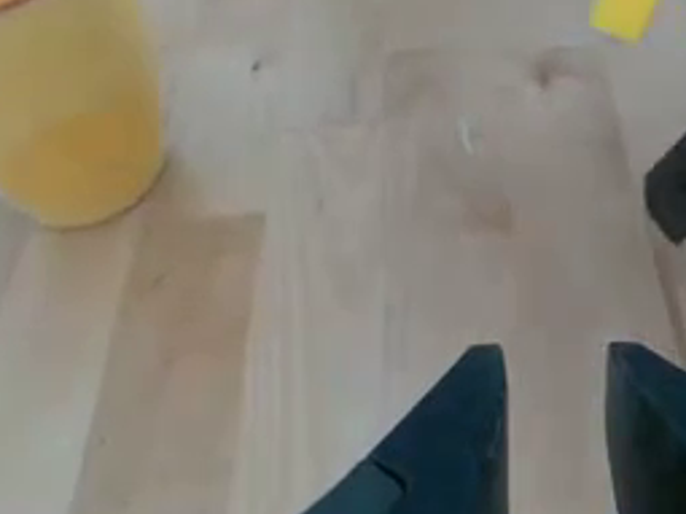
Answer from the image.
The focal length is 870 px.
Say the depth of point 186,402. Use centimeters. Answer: Along the camera's viewing axis, point 186,402 is 28.9 centimeters out.
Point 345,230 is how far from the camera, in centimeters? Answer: The camera sees point 345,230 at a depth of 32.3 centimeters.
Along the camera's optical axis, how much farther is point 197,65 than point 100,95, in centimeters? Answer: From the camera, point 197,65 is more distant than point 100,95 by 9.9 centimeters.
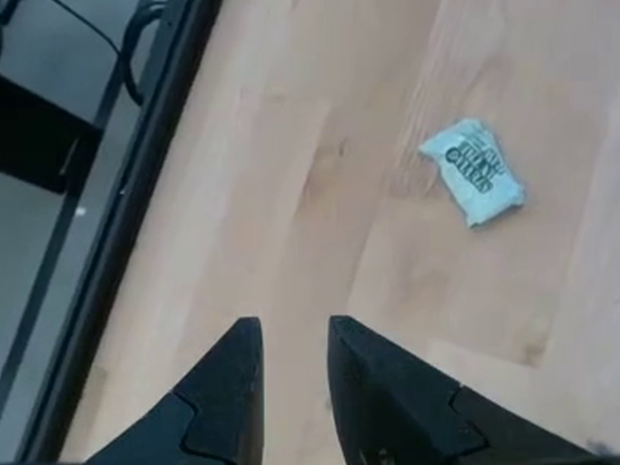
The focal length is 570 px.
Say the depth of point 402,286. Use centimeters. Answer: Along the camera's viewing axis, point 402,286 is 29.2 centimeters out.
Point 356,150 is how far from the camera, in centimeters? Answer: The camera sees point 356,150 at a depth of 32.5 centimeters.
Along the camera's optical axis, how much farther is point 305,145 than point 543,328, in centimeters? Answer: From the camera, point 305,145 is more distant than point 543,328 by 7.9 centimeters.
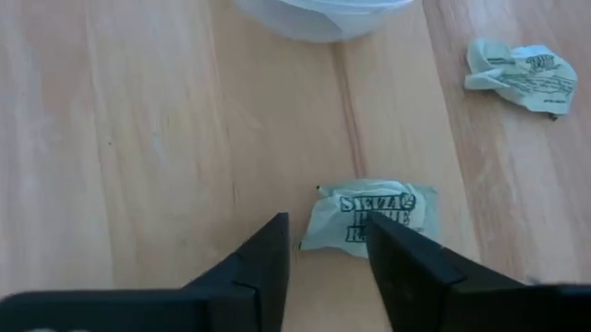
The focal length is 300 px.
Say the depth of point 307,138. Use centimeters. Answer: Along the camera's viewing axis, point 307,138 is 11.8 centimeters out.
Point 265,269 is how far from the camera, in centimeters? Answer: The camera sees point 265,269 at a depth of 6.5 centimeters.
